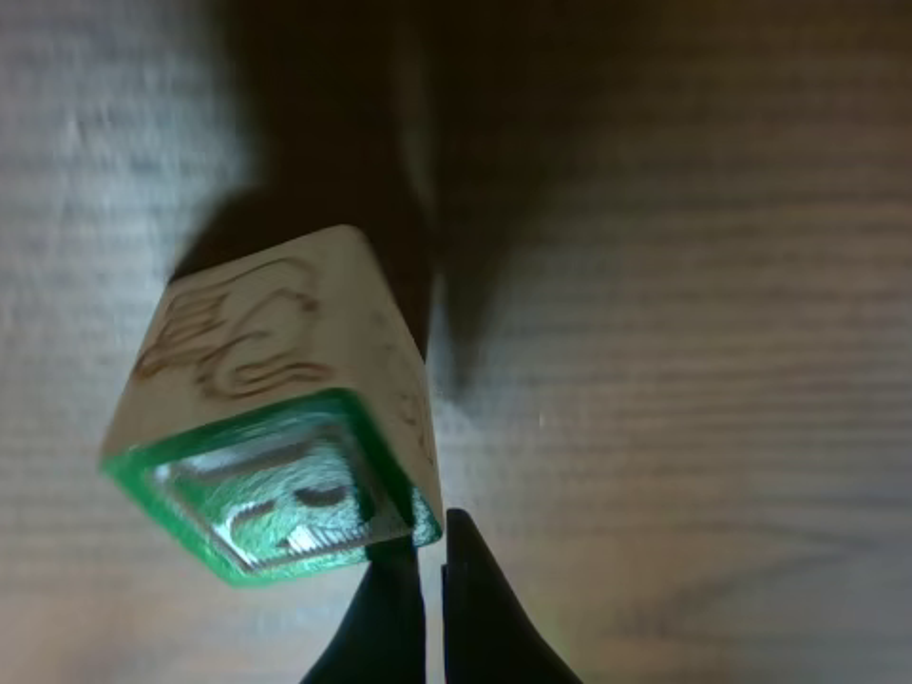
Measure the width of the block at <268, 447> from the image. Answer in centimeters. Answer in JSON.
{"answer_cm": 4}
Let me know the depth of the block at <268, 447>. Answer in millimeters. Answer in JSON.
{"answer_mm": 68}
